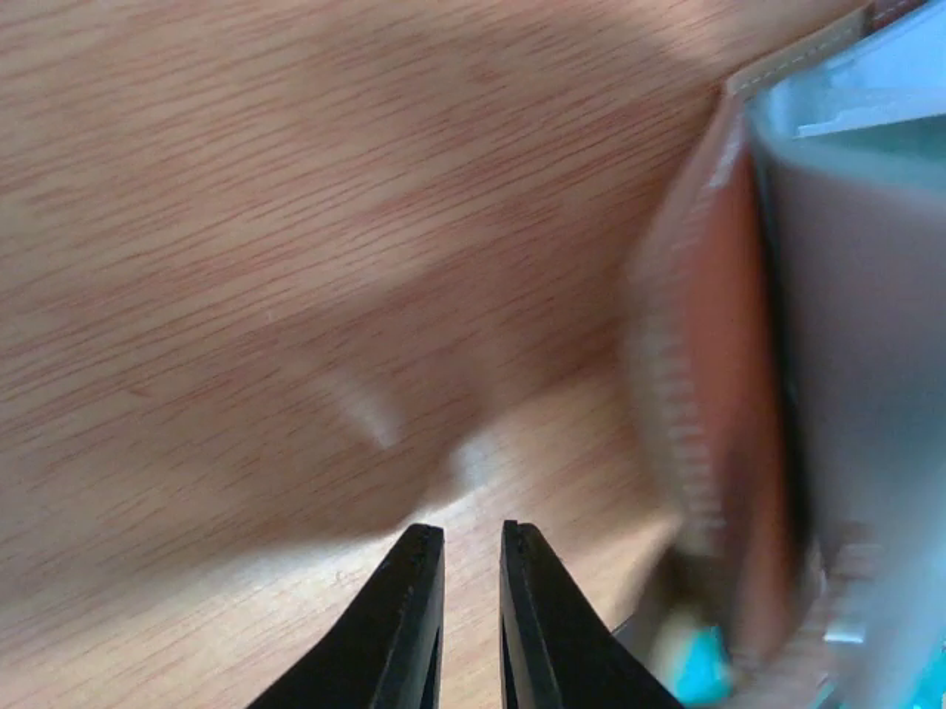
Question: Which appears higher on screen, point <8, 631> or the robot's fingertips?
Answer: the robot's fingertips

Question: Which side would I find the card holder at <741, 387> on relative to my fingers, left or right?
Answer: right

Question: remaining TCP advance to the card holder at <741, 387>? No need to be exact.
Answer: about 2 cm

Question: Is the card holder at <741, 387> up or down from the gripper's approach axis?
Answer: up

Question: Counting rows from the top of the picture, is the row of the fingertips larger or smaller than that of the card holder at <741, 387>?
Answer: larger

